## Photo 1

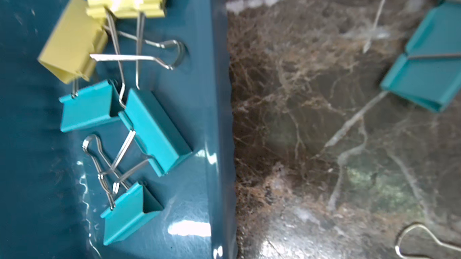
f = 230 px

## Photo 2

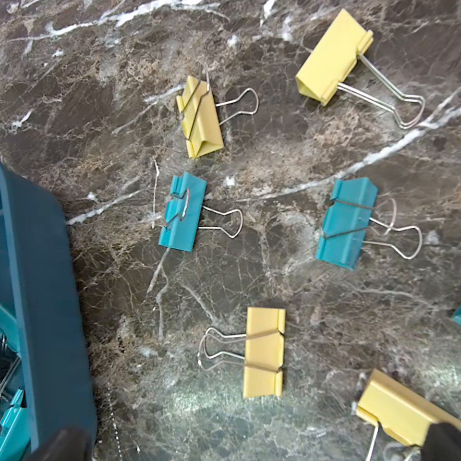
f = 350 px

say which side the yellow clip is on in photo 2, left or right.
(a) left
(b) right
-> (b) right
